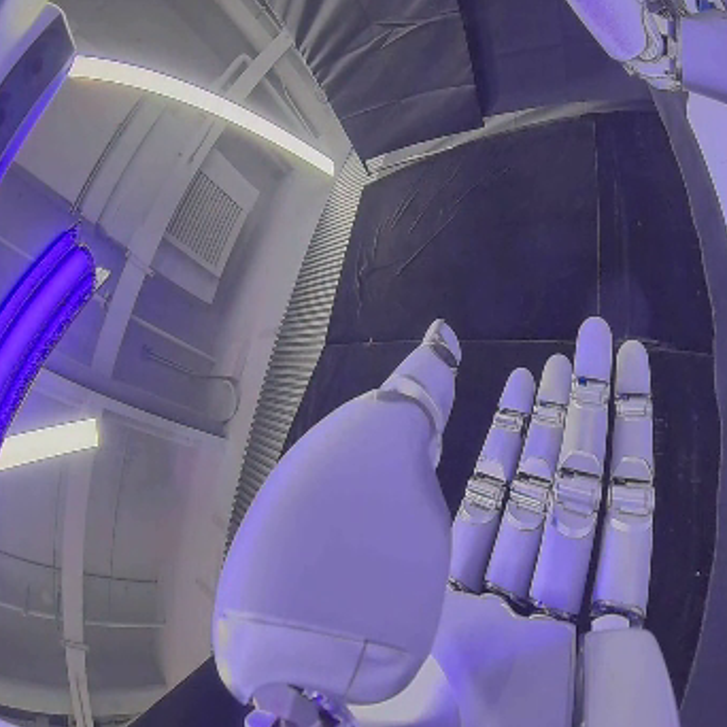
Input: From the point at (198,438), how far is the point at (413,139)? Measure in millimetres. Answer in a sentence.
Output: Measured in 3D, the distance from the point at (198,438) to the point at (413,139) is 1847 mm.
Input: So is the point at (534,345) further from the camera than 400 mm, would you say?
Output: Yes
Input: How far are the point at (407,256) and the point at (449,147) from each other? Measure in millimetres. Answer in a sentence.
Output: From the point at (407,256) to the point at (449,147) it is 498 mm.
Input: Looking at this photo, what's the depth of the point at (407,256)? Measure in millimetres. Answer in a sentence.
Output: The camera depth at the point at (407,256) is 1097 mm.
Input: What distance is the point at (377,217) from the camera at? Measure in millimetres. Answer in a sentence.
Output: The point at (377,217) is at a depth of 1340 mm.
